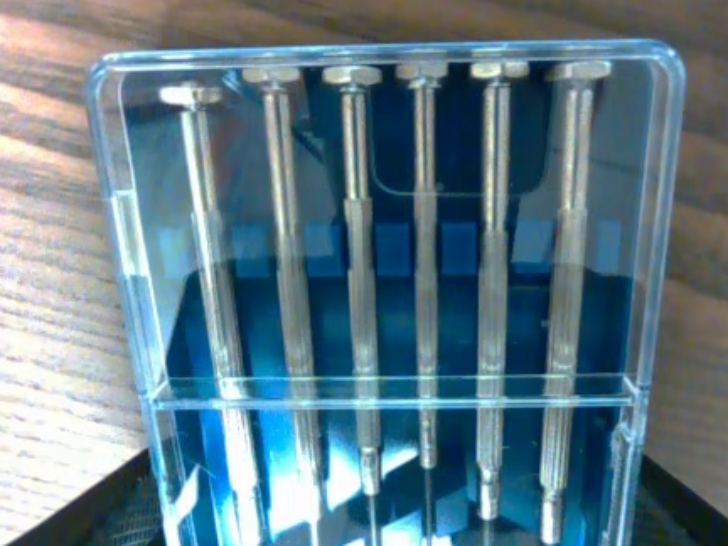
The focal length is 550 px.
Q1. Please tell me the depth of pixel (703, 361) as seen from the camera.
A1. About 3.4 inches.

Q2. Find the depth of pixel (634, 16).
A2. About 2.9 inches.

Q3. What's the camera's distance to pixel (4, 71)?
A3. About 3.3 inches.

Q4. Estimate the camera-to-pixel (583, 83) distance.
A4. About 2.7 inches.

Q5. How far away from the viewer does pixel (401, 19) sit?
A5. About 3.0 inches.

